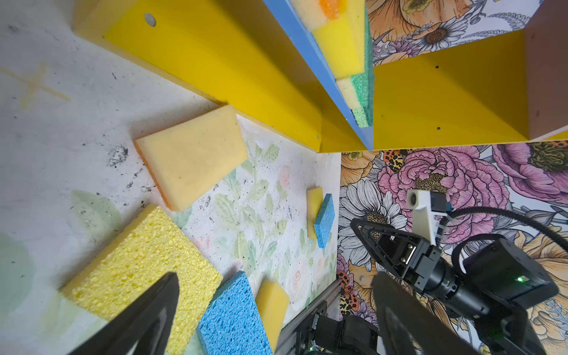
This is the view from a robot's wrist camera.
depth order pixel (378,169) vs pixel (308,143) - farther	Pixel (378,169)
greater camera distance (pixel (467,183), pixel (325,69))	Pixel (467,183)
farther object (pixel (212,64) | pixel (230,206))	Pixel (230,206)
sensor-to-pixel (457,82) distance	0.41 meters
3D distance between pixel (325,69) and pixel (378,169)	0.74 meters
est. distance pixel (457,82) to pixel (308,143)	0.33 meters
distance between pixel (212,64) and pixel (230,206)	0.17 meters
